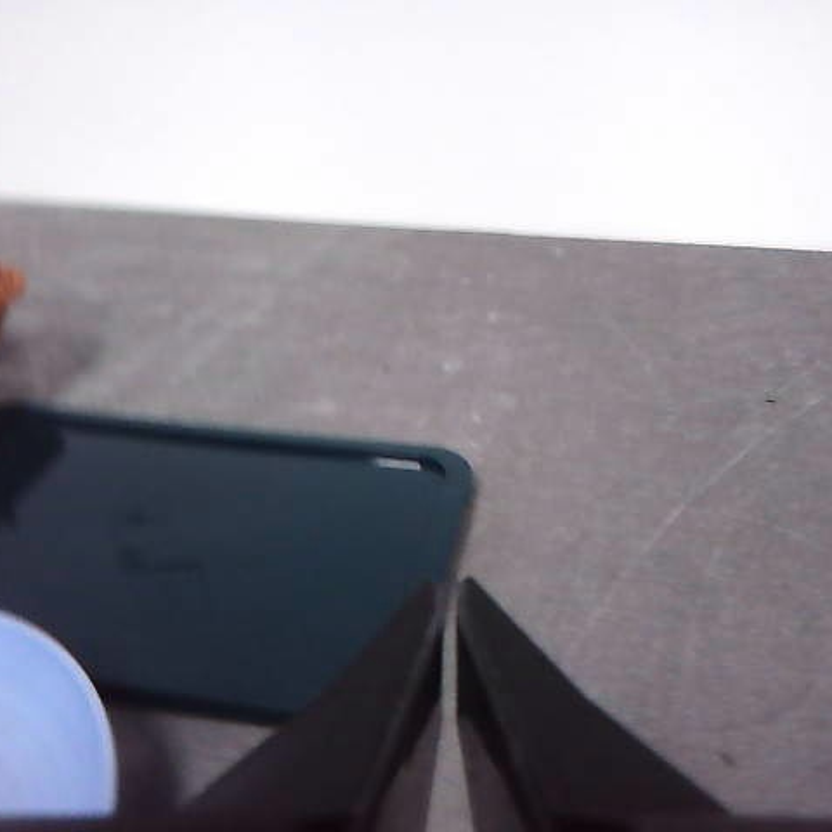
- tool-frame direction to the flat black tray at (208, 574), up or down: down
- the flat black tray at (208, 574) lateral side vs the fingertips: left
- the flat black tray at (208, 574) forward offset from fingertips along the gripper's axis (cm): 16
